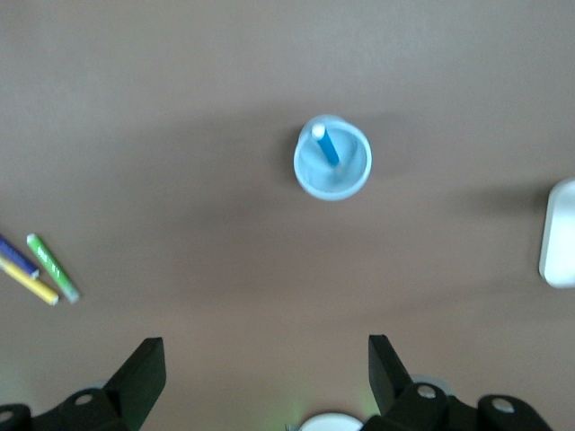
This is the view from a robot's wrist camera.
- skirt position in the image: No skirt in view.
- blue cup position in the image: (347, 172)
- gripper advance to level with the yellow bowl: Not found.
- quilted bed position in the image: Not in the image.
